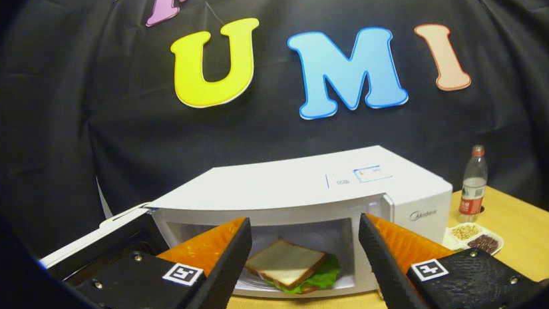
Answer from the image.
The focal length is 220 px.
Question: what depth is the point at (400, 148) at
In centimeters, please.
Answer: 54.8

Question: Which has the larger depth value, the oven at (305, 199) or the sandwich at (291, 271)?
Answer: sandwich

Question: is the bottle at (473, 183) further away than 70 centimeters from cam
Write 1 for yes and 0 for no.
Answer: 0

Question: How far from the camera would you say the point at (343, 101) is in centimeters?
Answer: 55.6

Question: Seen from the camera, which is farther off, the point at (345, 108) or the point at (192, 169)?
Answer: point at (192, 169)

